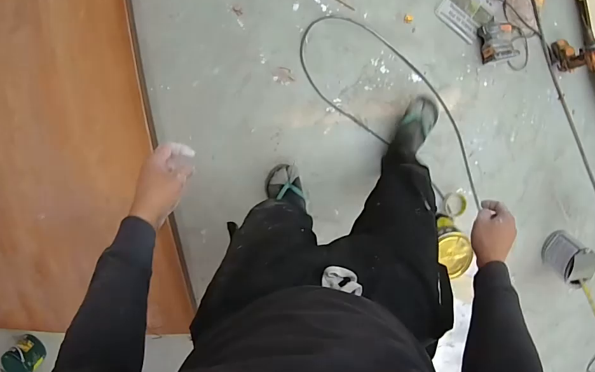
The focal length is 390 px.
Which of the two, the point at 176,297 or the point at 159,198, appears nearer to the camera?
the point at 159,198

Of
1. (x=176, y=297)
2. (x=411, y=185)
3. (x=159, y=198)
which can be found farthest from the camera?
(x=176, y=297)

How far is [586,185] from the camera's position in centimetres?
123.9

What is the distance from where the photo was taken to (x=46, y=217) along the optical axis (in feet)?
3.670

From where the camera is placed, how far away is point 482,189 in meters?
1.271

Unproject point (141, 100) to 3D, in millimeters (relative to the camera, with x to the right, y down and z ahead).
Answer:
(-433, -244, 1021)

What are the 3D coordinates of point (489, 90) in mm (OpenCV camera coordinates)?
(660, -323, 1202)

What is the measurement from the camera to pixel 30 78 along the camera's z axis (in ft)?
3.225

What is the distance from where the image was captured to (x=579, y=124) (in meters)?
1.197

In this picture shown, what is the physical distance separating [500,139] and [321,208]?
0.680 meters

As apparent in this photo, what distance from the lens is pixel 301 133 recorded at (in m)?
1.263

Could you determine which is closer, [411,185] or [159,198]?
[159,198]

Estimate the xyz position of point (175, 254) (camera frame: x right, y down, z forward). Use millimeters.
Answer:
(-373, 212, 1161)

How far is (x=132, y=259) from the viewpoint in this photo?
0.456 metres

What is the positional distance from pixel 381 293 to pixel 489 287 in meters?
0.166

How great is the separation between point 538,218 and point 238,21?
50.13 inches

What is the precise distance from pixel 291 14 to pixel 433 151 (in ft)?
2.076

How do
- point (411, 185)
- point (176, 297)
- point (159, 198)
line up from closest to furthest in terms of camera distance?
point (159, 198) < point (411, 185) < point (176, 297)

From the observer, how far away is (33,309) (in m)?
1.220

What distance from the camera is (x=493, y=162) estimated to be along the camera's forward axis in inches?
49.18

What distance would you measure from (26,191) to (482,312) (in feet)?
4.340

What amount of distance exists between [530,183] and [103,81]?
146.6 centimetres
